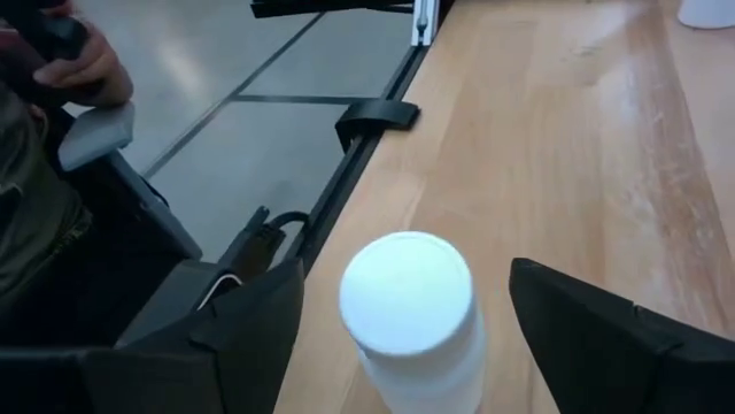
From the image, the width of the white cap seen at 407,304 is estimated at 0.033 m.
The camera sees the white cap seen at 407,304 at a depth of 0.091 m.
